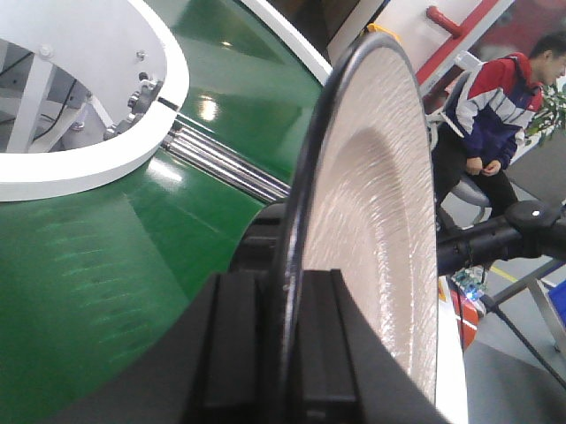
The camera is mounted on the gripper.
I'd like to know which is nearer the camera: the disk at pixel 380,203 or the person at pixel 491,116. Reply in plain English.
The disk is closer to the camera.

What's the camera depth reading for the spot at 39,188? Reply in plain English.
It's 0.467 metres away.

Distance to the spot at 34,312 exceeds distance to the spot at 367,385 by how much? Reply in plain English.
Looks like 0.336 metres.

